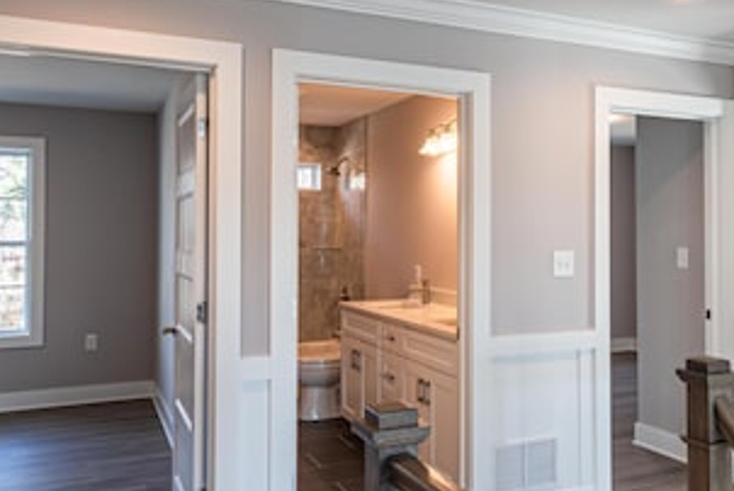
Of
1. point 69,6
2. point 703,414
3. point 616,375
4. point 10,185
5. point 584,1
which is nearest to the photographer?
point 703,414

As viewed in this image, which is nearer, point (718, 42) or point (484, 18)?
point (484, 18)

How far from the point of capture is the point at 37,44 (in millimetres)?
2327

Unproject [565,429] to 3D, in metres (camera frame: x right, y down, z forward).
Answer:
(0.97, 0.92, 3.29)

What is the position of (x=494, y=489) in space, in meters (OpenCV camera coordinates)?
(0.59, 1.15, 3.06)

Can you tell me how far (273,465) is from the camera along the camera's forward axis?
258 centimetres

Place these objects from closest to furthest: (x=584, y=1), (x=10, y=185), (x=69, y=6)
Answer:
(x=69, y=6) < (x=584, y=1) < (x=10, y=185)

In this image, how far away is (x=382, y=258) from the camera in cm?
556

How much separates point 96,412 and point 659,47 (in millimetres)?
4669

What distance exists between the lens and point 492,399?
3102 millimetres

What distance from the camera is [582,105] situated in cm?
344

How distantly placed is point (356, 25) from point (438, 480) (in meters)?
2.24

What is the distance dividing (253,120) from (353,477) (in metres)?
2.15

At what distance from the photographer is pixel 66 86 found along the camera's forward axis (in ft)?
16.1

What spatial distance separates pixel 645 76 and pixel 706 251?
108 cm

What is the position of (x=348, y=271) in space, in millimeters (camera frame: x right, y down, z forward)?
(-181, 252, 5987)

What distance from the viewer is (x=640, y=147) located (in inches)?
183

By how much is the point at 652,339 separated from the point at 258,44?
3.17 meters

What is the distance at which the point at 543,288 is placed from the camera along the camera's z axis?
3293mm

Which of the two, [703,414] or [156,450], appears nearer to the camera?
[703,414]

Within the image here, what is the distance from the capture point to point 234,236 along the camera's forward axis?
101 inches

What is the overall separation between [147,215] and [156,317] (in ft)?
3.00

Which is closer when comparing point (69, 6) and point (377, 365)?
point (69, 6)
